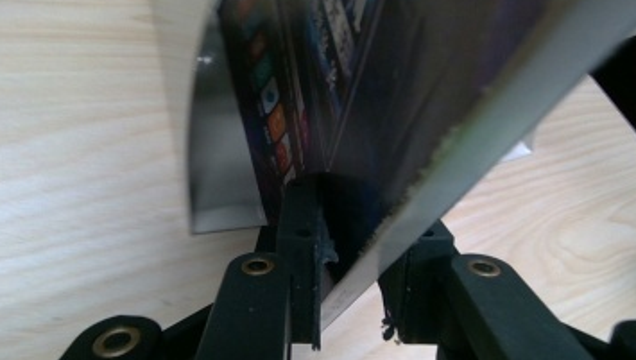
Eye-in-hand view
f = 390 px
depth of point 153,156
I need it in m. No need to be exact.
0.16 m.
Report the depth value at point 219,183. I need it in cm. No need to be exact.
16 cm.
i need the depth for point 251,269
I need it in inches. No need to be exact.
3 in.
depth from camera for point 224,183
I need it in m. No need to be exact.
0.16 m.
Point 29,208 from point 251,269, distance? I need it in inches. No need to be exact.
4 in.
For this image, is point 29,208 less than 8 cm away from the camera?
Nope.
